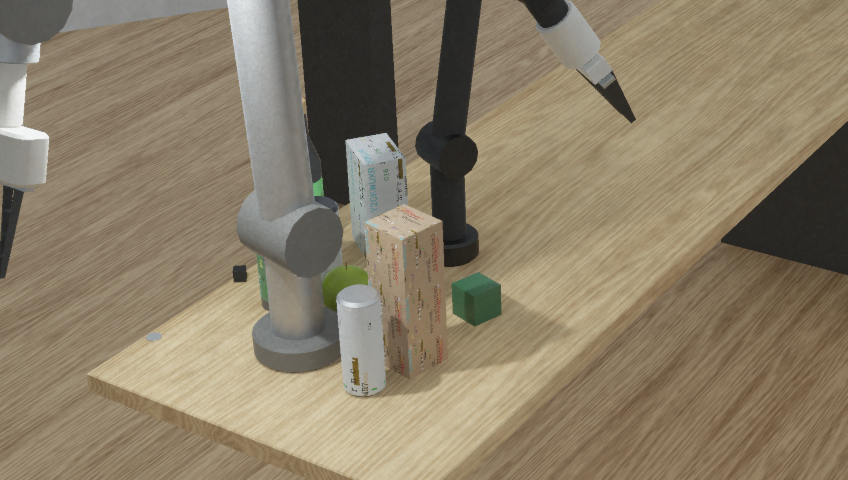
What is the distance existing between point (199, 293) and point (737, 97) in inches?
57.27

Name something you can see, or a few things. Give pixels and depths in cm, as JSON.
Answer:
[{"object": "cube", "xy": [476, 299], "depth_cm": 209.8}, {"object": "can", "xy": [361, 340], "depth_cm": 193.5}]

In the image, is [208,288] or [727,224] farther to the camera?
[208,288]

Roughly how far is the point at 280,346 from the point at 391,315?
0.496 feet

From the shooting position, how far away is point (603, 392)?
3253mm

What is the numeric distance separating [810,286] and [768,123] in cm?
103.7

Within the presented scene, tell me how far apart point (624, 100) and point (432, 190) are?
0.314 meters

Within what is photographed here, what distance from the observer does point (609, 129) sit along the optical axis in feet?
8.690

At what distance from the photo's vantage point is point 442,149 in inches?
85.44

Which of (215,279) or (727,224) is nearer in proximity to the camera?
(727,224)

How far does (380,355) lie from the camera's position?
1960 millimetres

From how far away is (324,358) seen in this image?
2032mm

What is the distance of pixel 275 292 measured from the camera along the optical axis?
2.012 metres

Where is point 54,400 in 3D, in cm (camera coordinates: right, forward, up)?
(-76.2, 331.3, -33.1)

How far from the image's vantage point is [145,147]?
4.409 meters

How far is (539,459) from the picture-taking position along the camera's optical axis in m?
3.061

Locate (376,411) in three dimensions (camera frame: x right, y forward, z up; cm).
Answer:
(-5.8, 195.0, -20.8)

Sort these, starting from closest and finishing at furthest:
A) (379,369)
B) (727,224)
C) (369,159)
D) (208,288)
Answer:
(379,369)
(369,159)
(727,224)
(208,288)
